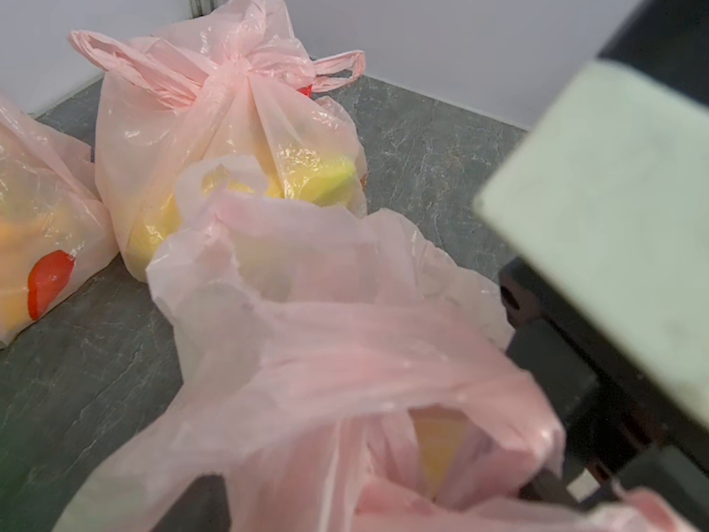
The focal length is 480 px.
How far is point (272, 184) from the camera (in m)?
0.355
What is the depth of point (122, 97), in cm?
32.8
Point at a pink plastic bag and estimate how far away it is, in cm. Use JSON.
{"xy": [209, 89], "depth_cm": 34.9}
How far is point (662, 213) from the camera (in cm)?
5.1
